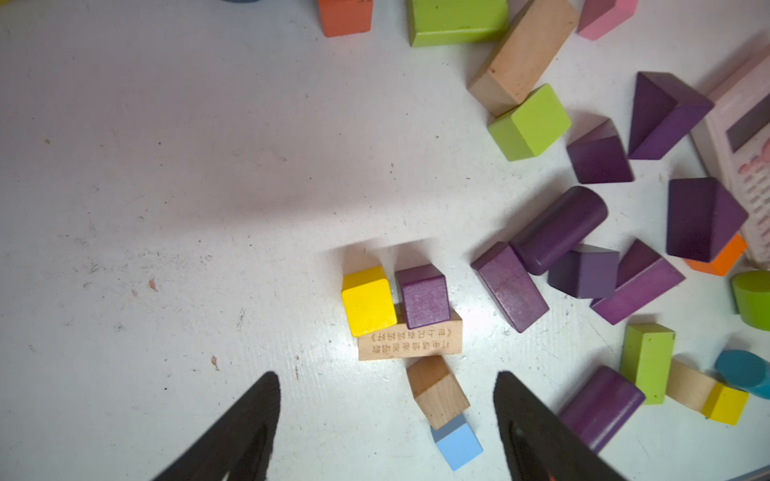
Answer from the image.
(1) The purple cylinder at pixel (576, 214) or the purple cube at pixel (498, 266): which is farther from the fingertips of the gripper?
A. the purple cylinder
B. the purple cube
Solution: A
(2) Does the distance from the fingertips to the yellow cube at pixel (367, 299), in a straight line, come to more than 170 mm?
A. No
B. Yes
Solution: A
